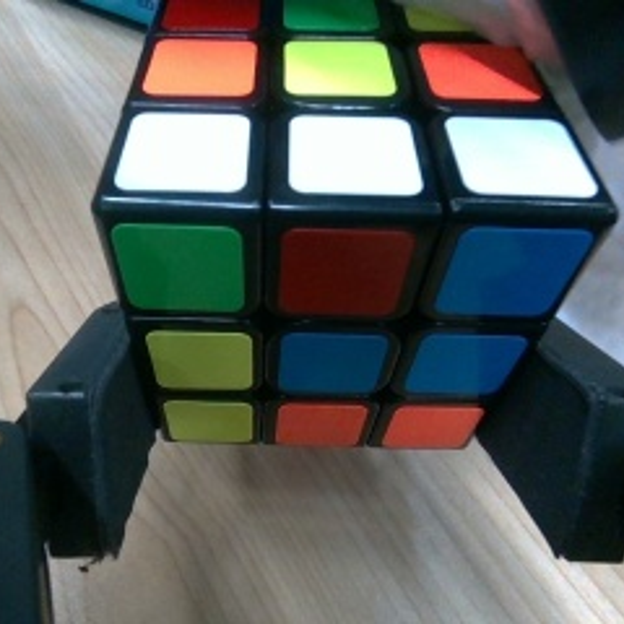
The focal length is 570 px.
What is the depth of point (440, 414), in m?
0.086
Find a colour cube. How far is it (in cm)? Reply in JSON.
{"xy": [344, 222], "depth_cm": 5.8}
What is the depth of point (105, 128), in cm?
21.7
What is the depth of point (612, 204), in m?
0.056
